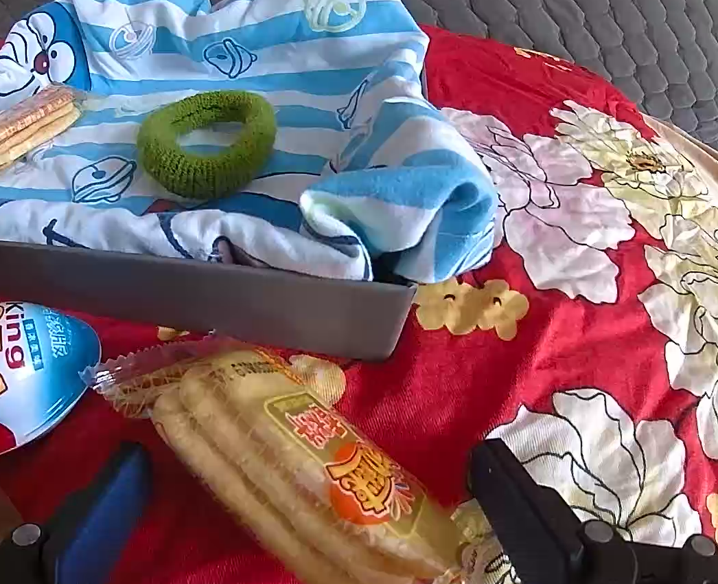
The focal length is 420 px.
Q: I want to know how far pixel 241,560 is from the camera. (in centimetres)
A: 9.0 cm from the camera.
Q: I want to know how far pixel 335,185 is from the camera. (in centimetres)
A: 9.6 cm from the camera.
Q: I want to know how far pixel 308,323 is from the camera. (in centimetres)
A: 12.3 cm from the camera.
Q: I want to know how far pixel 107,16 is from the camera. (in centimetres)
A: 21.6 cm from the camera.
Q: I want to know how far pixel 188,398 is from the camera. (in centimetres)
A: 9.4 cm from the camera.
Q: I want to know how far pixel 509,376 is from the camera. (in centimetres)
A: 12.6 cm from the camera.
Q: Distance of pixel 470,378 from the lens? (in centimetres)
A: It's roughly 12.7 cm from the lens.
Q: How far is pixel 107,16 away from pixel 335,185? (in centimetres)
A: Estimated: 27.3 cm.
